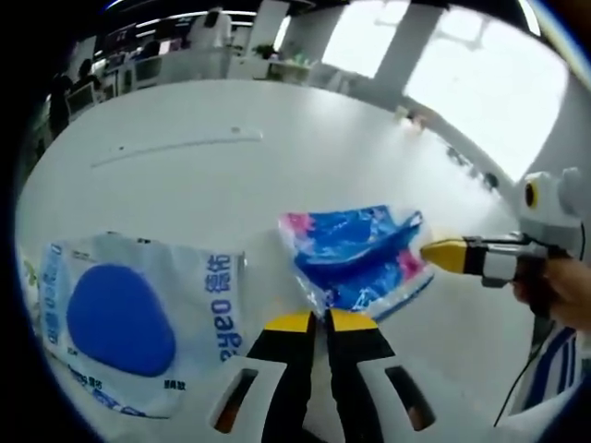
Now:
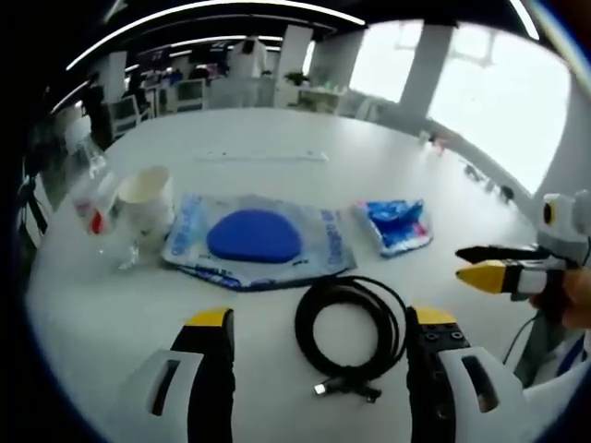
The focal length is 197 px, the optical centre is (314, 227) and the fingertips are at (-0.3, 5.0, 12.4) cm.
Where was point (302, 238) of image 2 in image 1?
[173, 327]
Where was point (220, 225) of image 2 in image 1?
[75, 297]
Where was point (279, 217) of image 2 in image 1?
[139, 278]
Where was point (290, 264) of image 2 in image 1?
[162, 382]
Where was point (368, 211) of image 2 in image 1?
[297, 252]
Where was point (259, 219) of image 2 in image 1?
[113, 283]
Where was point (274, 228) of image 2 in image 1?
[134, 304]
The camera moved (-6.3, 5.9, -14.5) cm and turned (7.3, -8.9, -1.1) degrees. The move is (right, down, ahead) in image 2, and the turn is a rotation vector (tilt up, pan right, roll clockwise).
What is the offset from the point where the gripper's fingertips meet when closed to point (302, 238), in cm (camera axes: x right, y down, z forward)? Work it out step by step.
In image 1: (173, 327)
Lens distortion: too large to triangulate
Depth by eye ≈ 23.6 cm
Right of the camera = (x − centre x) × depth ÷ focal length = (302 − 314) × 23.6 ÷ 197 = -1.4 cm
Down from the camera = (y − centre y) × depth ÷ focal length = (238 − 227) × 23.6 ÷ 197 = 1.3 cm
From the fingertips = (right, down, depth) − fingertips = (-1.4, 1.3, 23.6) − (-0.3, 5.0, 12.4) = (-1.1, -3.7, 11.2) cm
Between the fingers? no
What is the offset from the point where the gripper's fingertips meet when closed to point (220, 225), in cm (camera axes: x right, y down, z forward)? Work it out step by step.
In image 1: (75, 297)
Lens distortion: too large to triangulate
Depth by eye ≈ 21.7 cm
Right of the camera ≈ -11.3 cm
Down from the camera ≈ -0.2 cm
From the fingertips = (right, down, depth) − fingertips = (-11.3, -0.2, 21.7) − (-0.3, 5.0, 12.4) = (-11.0, -5.2, 9.3) cm
Between the fingers? no
